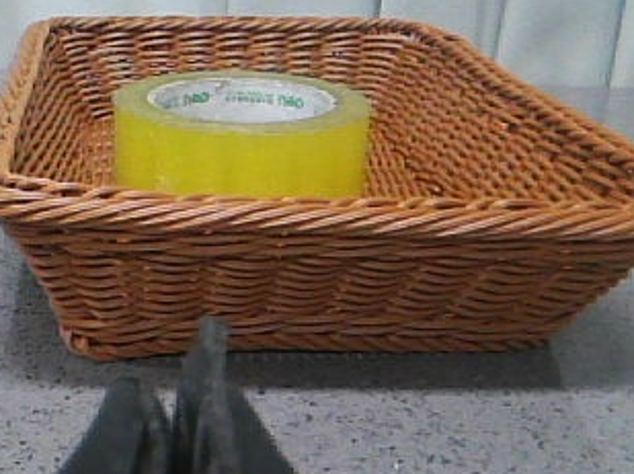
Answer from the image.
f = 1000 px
Q1. Compute the depth of the brown basket near <345, 259> in camera coordinates.
A1. 31cm

Q2. Compute the depth of the tape near <241, 134> in camera coordinates.
A2. 38cm

Q3. Compute the depth of point <600, 17> in camera coordinates.
A3. 83cm

Q4. Compute the depth of point <134, 374> in camera coordinates.
A4. 33cm

Q5. Compute the depth of point <105, 171> in camera coordinates.
A5. 50cm

